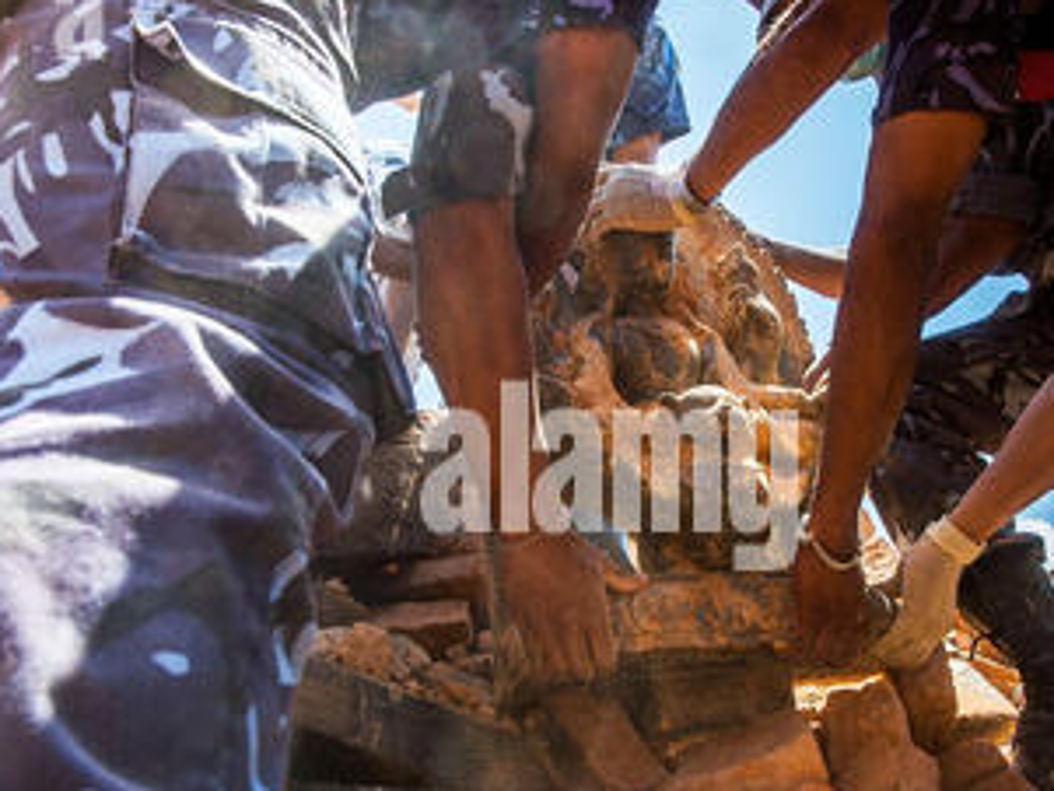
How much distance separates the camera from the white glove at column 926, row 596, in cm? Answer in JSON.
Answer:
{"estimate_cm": 126.1}
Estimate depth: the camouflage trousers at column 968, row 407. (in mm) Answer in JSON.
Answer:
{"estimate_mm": 1530}
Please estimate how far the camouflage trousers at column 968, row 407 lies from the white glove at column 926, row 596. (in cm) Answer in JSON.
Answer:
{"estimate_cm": 40.1}
